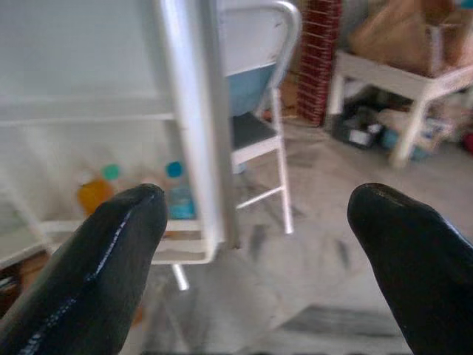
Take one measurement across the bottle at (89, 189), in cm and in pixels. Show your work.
Physical size ≈ 6.1 cm
Edge pixels: (77, 200), (101, 179)
Apparent size = √((101 − 77)² + (200 − 179)²) = 32 px
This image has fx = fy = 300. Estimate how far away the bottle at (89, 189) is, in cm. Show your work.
Depth = focal length × physical size / apparent size = 300 × 6.1 / 32 = 57.2 cm
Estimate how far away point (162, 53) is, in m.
0.440
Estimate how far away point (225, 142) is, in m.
0.539
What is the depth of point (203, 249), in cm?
59.3
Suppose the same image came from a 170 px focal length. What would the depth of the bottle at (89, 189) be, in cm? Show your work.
Depth = focal length × physical size / apparent size = 170 × 6.1 / 32 = 32.4 cm
